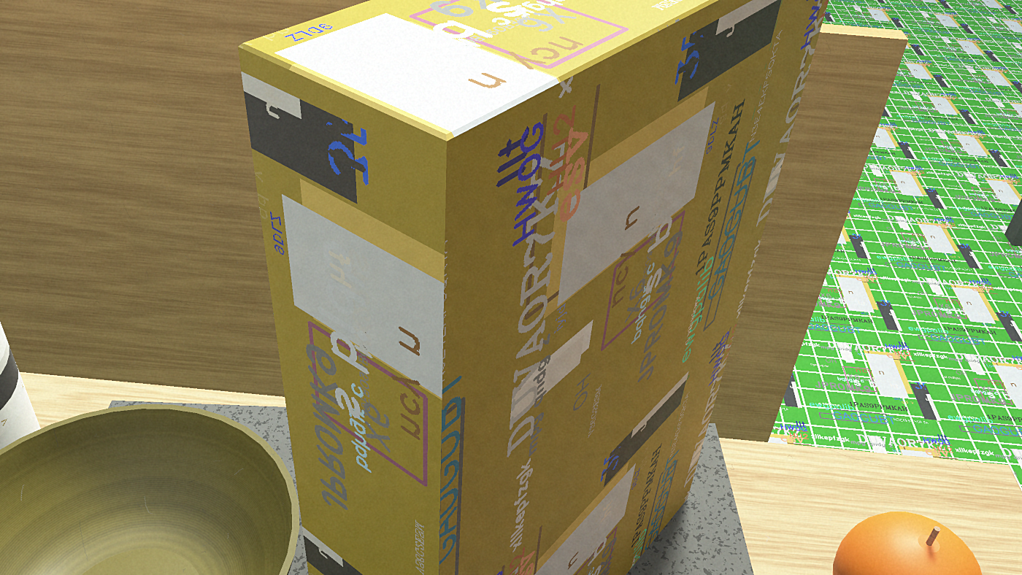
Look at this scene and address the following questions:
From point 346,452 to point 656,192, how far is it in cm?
11.3

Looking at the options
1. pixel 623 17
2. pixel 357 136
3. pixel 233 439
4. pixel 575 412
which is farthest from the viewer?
pixel 233 439

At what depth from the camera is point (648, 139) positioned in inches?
9.06

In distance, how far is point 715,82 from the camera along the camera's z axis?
0.250 metres

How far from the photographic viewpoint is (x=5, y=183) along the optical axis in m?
0.863

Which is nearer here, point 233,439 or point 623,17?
point 623,17

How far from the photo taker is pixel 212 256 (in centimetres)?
89.9

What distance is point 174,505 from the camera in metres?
0.423

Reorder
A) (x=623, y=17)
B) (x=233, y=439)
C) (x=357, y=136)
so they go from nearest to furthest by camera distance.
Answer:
(x=357, y=136), (x=623, y=17), (x=233, y=439)

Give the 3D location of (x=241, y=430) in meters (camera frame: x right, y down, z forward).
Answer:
(-0.125, 0.066, 0.410)

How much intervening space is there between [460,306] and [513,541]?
116mm

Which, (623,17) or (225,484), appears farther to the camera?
(225,484)

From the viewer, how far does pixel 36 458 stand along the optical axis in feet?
1.320

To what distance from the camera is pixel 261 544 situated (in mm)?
398

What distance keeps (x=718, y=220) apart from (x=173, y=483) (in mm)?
287

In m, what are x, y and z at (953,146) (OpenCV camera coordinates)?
(1.300, -0.415, 2.601)

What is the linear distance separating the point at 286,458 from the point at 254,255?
18.43 inches

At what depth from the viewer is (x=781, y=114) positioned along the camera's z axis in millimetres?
311

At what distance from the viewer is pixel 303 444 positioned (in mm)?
257

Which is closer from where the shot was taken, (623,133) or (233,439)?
(623,133)

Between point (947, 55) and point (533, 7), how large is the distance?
342.4cm

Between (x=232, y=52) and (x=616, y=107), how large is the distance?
0.635 m

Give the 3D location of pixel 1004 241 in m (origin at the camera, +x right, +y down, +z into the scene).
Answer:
(1.231, -0.114, 2.204)
